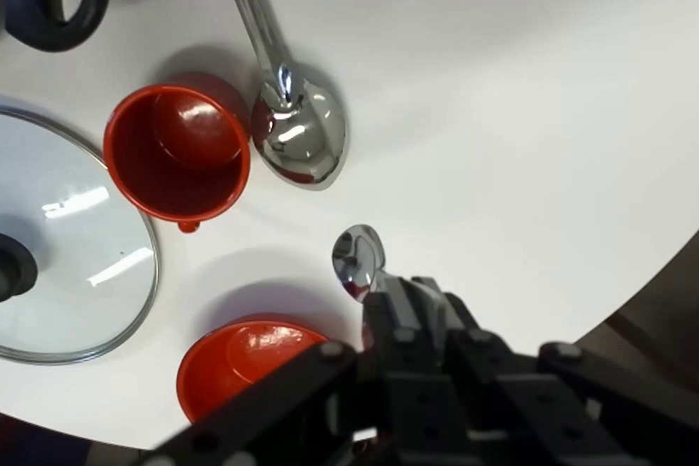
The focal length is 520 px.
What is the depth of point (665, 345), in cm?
151.1
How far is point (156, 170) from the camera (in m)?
0.386
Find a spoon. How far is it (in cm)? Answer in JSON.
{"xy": [299, 124], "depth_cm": 39.0}
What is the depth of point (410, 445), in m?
0.085
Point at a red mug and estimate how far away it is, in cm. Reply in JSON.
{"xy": [176, 142], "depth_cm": 40.2}
